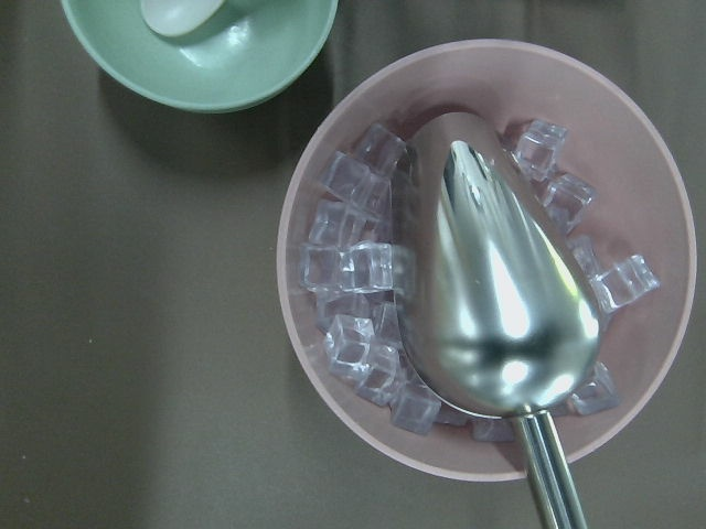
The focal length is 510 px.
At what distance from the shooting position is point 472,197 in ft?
0.80

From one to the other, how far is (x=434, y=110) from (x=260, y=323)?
15.9 cm

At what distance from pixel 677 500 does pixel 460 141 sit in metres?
0.30

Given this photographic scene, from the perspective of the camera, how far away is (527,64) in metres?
0.24

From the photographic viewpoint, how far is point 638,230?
0.900ft

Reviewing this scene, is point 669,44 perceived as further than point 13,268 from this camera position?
Yes

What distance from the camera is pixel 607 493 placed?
343 millimetres

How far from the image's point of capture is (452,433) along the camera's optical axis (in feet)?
0.86

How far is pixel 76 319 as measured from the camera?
0.30 m

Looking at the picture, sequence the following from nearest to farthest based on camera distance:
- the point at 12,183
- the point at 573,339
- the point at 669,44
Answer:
the point at 573,339, the point at 12,183, the point at 669,44

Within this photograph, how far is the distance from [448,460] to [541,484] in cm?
4.1

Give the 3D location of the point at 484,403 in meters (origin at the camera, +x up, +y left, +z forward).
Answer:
(-0.064, -0.059, 0.231)

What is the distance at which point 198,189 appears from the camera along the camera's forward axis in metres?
0.31

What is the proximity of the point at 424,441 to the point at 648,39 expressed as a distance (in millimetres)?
310

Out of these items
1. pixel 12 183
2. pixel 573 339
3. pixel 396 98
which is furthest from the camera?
pixel 12 183

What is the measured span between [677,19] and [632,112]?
169mm

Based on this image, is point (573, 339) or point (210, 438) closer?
point (573, 339)

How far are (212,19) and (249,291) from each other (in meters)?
0.16

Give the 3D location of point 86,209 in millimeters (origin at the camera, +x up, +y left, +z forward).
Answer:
(31, 156, 297)

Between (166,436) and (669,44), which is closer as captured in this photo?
(166,436)

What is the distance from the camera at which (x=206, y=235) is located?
0.31m

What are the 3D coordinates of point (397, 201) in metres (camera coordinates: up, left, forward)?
(0.032, -0.023, 0.268)

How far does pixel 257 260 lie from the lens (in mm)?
311
